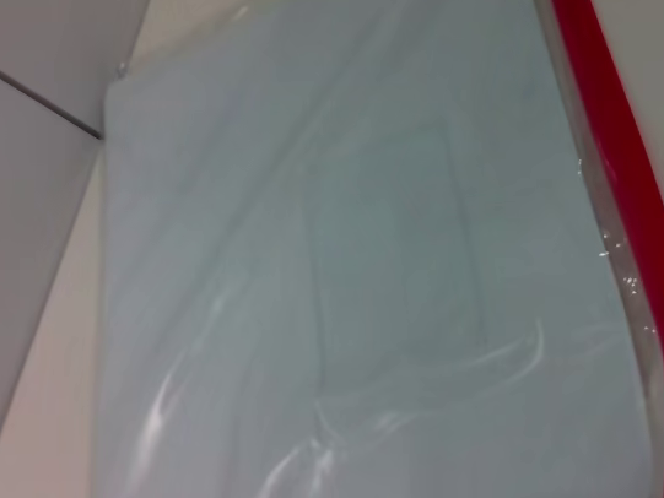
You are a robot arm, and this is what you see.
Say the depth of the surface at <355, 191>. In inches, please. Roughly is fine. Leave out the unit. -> 11
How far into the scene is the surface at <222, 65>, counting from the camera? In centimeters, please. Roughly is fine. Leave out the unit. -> 35
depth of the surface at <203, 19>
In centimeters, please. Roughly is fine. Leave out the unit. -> 37
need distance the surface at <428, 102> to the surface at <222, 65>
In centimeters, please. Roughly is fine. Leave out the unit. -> 12
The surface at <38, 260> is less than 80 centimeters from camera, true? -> yes
